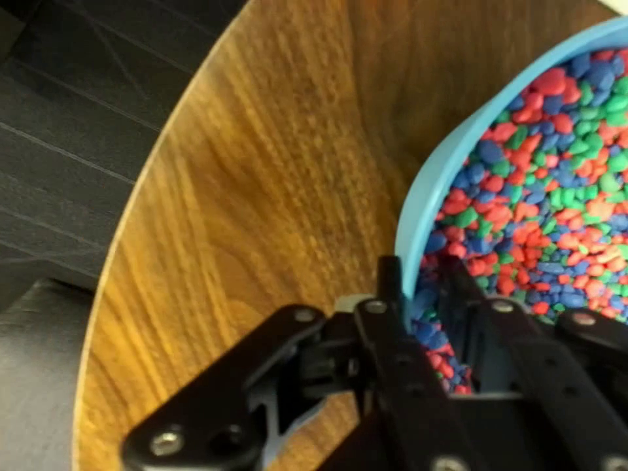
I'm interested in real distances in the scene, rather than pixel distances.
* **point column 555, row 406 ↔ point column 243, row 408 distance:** 5.6 centimeters
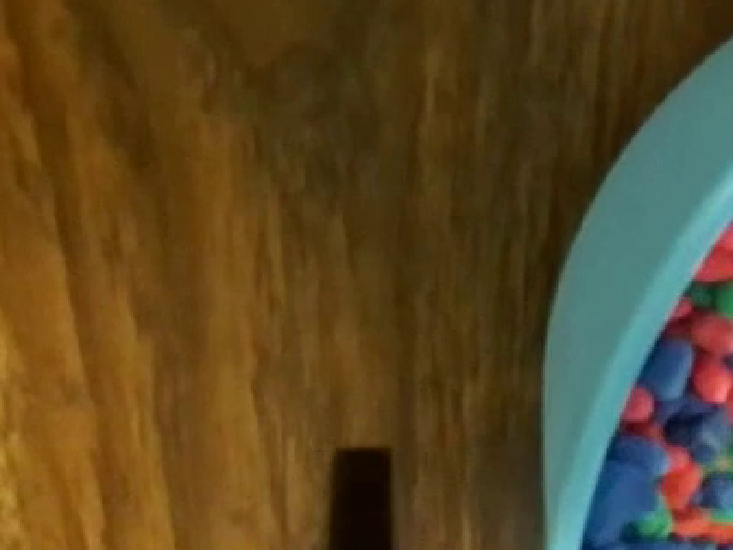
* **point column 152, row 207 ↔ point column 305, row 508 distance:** 6.2 centimeters
